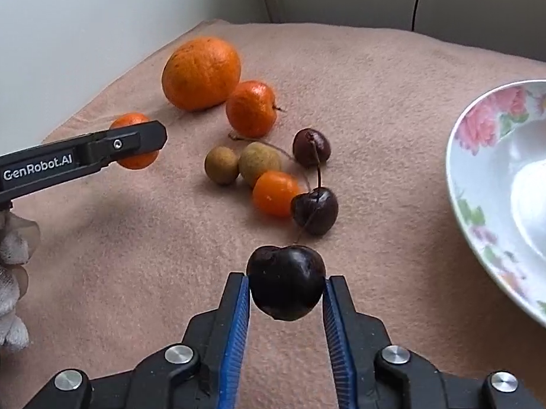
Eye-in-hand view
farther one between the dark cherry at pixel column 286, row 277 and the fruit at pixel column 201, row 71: fruit
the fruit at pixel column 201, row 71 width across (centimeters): 7
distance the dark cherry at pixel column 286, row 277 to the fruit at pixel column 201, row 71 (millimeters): 223
